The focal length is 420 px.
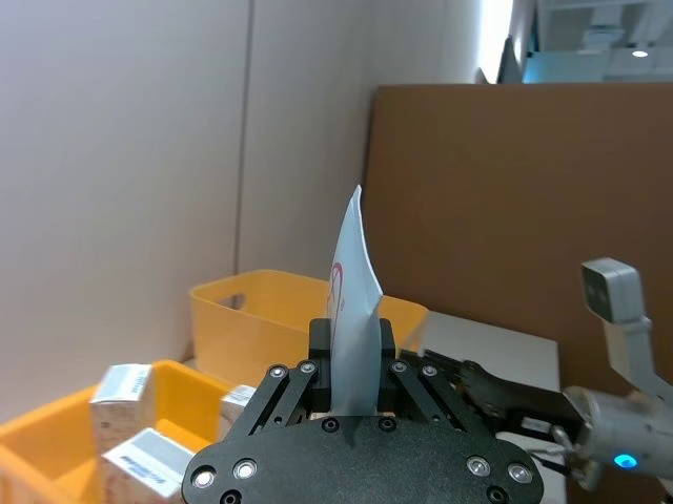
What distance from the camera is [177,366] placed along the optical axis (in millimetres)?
449

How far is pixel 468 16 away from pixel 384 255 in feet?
3.670

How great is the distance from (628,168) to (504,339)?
1.298ft

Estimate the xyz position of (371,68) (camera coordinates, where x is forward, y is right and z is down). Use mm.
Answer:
(955, 84, -430)

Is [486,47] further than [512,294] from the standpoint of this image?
Yes

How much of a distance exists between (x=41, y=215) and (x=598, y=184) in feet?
2.891

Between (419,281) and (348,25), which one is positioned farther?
(419,281)

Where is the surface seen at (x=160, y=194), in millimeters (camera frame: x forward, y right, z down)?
(514, -218, -74)

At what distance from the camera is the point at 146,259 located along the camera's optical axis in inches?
20.29

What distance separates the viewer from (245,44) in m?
0.595

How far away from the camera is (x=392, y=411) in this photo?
15.5 cm

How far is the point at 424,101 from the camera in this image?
0.927 metres

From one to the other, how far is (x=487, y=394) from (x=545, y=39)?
4.317m

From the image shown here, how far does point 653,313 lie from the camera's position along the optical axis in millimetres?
765

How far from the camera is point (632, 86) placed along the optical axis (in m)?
0.737

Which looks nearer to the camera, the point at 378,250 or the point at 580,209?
the point at 580,209

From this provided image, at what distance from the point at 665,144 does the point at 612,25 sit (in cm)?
372.1

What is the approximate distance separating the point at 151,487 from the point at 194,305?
12.36 inches

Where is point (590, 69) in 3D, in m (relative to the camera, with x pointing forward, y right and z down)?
(3.623, 2.258, -1.633)

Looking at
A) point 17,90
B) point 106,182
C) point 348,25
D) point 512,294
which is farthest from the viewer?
point 512,294

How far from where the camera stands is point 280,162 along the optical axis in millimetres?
724

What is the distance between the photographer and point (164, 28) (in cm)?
47.4

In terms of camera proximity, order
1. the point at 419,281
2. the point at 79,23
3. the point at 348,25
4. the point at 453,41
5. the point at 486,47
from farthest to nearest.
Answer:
the point at 486,47, the point at 453,41, the point at 419,281, the point at 348,25, the point at 79,23
